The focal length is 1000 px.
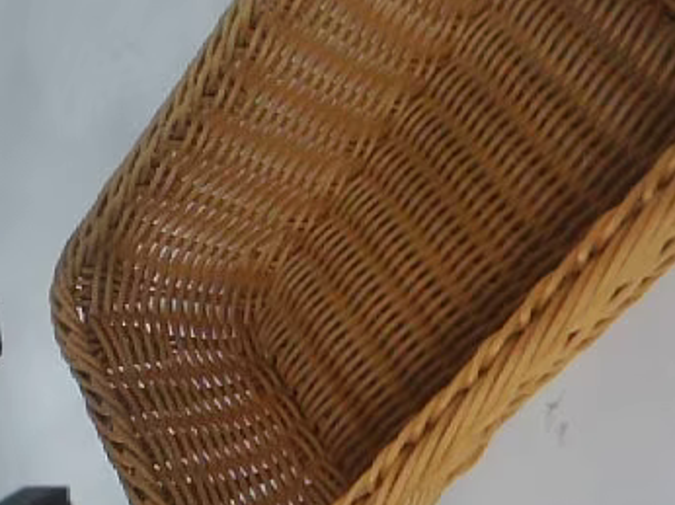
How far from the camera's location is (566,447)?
0.335 metres

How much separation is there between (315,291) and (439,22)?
0.118m

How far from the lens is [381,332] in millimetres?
388

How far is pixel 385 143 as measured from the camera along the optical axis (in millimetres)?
404

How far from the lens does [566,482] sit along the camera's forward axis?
332 millimetres

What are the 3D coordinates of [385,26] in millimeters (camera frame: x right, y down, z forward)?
(18, -84, 377)

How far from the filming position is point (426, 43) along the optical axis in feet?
1.274

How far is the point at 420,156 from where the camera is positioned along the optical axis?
0.391m

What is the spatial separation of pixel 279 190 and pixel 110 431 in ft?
0.375

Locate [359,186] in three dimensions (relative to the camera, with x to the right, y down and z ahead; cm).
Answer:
(0.9, -2.7, 40.9)

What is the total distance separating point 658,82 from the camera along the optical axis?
0.331 metres

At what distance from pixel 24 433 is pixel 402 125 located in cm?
28.1

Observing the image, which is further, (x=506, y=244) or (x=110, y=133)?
(x=110, y=133)

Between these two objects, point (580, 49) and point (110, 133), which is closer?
point (580, 49)

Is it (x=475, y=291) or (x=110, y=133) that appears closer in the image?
(x=475, y=291)

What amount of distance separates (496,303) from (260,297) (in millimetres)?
118

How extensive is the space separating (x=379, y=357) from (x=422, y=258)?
0.042m

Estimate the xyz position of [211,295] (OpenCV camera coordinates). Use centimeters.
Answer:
(-5.2, 1.8, 42.1)

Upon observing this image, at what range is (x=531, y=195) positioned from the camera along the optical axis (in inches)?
13.98

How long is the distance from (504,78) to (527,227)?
0.058 metres

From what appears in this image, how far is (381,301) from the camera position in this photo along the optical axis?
1.282 ft
